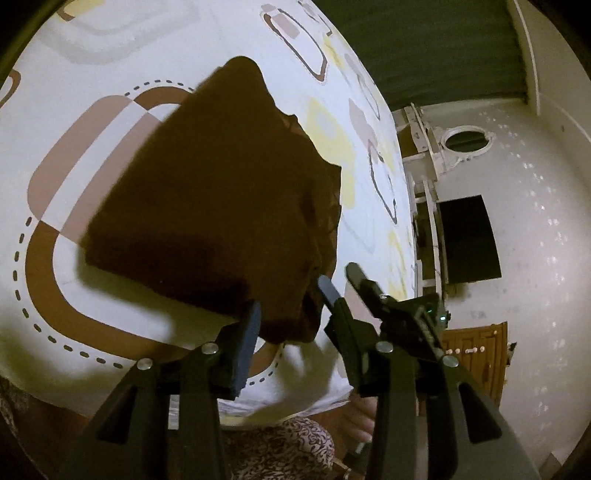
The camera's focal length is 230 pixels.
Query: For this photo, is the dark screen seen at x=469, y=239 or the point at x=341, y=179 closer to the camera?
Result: The point at x=341, y=179, it seems.
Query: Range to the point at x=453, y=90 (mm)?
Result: About 1830 mm.
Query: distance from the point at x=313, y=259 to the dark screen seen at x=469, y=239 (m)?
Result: Estimated: 1.825 m.
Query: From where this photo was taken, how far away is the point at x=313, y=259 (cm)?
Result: I'd say 22.4 cm.
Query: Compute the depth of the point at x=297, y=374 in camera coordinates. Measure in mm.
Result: Looks like 227 mm.
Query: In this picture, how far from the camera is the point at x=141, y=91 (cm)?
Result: I'd estimate 12.2 cm.
